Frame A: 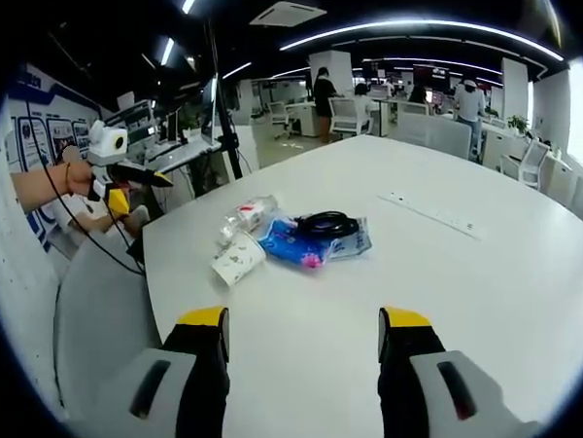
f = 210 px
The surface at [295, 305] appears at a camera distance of 29 centimeters.
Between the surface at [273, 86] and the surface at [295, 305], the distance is 579 centimeters.
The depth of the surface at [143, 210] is 99 centimeters.
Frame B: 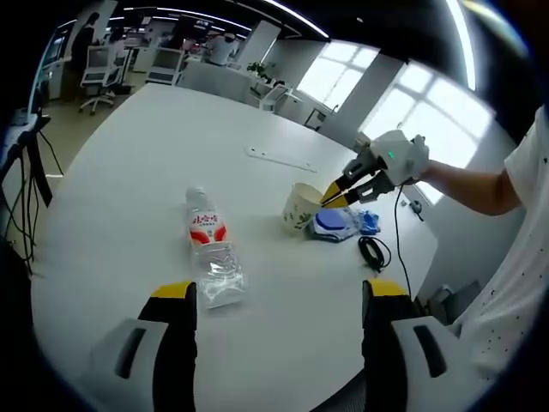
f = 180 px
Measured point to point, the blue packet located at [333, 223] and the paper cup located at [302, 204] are 17 centimeters apart.
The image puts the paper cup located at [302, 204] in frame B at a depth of 31 centimeters.
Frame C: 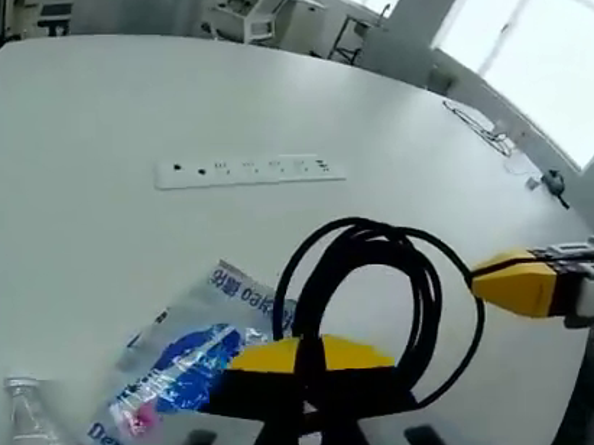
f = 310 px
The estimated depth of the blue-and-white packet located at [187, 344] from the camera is 22 centimeters.
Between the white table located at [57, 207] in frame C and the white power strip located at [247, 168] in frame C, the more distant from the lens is the white power strip.
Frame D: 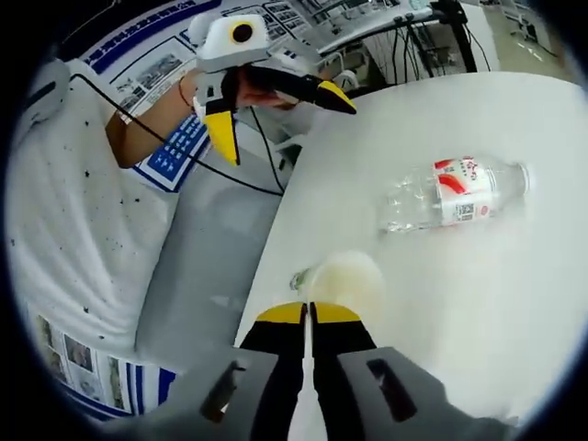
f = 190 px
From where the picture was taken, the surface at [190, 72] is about 18 centimeters away.
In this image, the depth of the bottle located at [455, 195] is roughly 12 centimeters.
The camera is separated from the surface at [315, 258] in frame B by 34 centimeters.
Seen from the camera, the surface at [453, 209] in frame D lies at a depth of 13 centimeters.
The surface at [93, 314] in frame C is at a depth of 22 centimeters.
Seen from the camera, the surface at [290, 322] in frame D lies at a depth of 8 centimeters.
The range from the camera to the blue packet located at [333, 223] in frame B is 44 centimeters.
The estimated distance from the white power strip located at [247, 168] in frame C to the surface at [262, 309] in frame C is 22 centimeters.
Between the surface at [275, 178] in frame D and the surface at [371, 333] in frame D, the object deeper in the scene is the surface at [275, 178] in frame D.
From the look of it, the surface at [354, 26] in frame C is 254 centimeters from the camera.
